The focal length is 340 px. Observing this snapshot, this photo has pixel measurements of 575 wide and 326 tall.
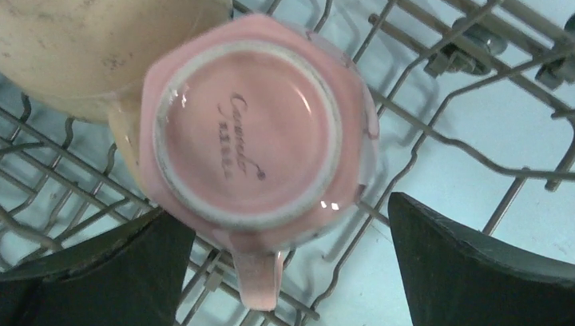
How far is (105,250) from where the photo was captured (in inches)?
3.40

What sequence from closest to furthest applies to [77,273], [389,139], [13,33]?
[77,273] → [13,33] → [389,139]

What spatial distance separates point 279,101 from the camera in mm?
86

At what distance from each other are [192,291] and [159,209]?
0.343 ft

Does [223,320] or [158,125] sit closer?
[158,125]

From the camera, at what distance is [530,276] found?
0.197 feet

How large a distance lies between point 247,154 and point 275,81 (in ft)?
0.064

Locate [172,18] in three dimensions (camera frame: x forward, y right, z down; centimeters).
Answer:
(12.3, -4.1, -5.2)

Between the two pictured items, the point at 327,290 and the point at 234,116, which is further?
the point at 327,290

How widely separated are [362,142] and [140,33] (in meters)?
0.086

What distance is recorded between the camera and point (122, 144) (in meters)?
0.138

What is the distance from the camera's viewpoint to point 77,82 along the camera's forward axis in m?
0.121

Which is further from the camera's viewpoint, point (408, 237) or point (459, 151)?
point (459, 151)

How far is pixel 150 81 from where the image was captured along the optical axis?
0.294 ft

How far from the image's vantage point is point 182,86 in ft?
0.281

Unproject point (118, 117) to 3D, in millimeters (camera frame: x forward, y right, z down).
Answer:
(132, -65, -17)

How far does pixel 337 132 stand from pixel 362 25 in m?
0.140

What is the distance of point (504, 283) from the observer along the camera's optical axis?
0.066 meters

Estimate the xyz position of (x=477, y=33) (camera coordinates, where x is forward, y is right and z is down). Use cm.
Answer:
(14.4, 8.2, -5.6)

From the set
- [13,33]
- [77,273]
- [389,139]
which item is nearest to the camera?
[77,273]

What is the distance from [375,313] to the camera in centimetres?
20.6

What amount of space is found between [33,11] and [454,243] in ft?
0.472

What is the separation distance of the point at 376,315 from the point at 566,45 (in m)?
0.166
